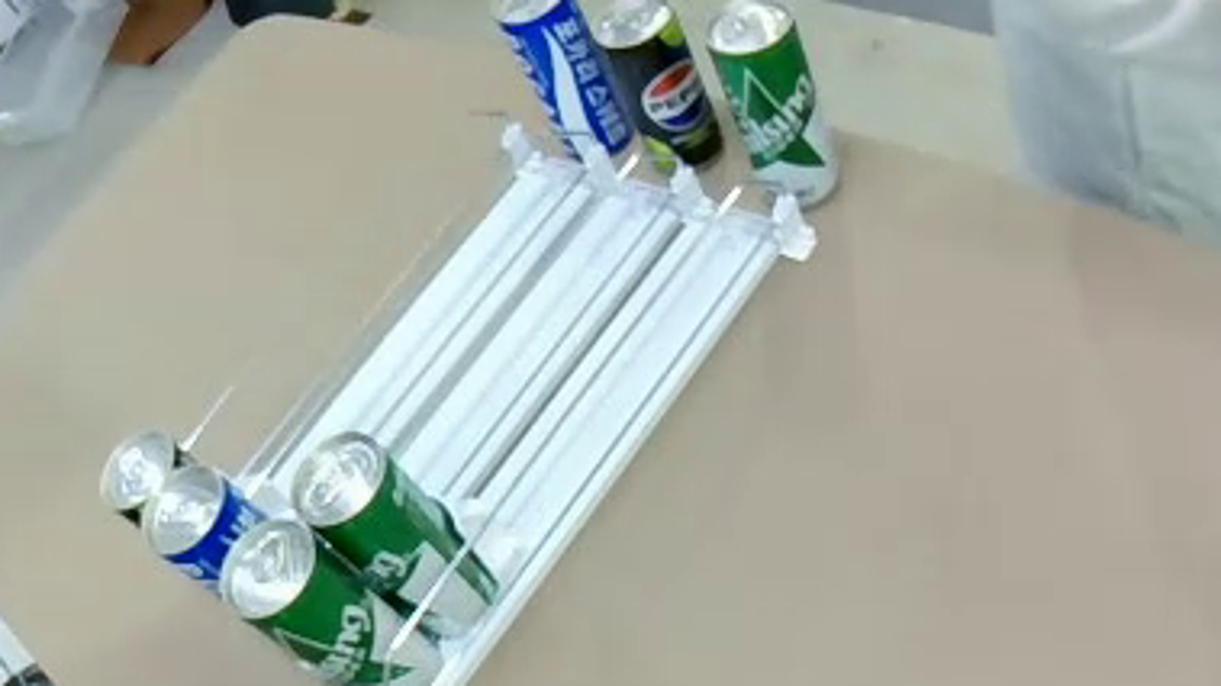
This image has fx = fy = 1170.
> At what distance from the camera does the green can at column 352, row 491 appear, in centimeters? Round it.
53 centimeters
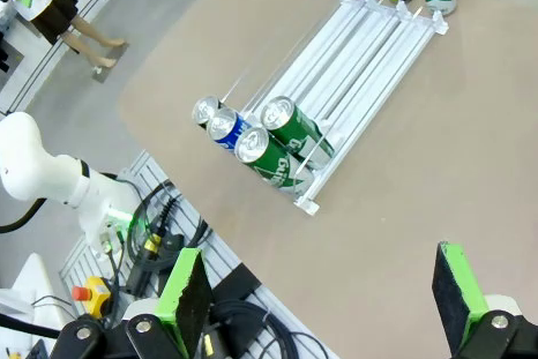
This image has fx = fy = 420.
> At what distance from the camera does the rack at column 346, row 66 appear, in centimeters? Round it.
72 centimeters
